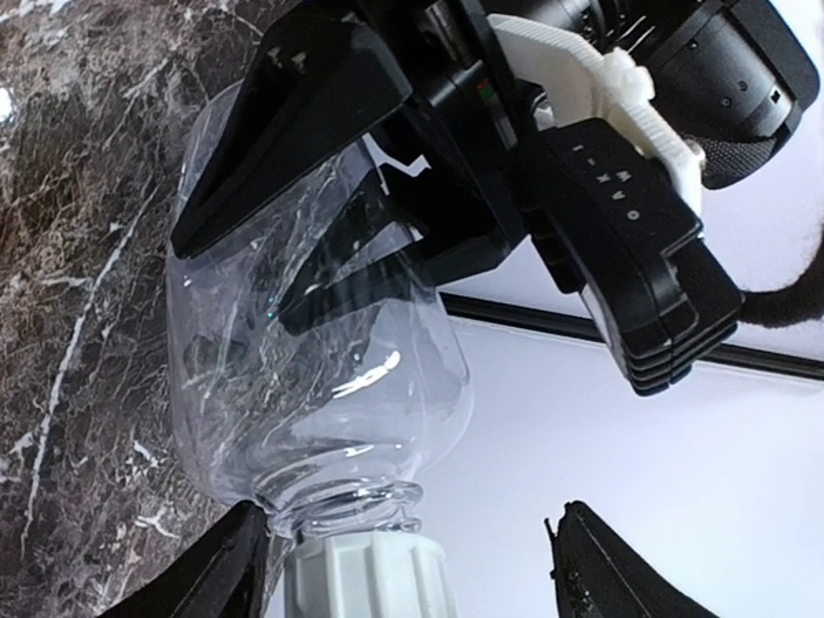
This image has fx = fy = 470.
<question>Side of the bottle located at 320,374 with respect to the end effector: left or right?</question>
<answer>left</answer>
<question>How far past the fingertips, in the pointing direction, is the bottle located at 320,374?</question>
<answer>around 14 mm</answer>
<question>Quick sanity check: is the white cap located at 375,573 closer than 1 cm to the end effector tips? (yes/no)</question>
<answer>no</answer>
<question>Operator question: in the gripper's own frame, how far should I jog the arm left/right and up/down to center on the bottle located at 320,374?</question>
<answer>18 mm to the left; 32 mm up</answer>
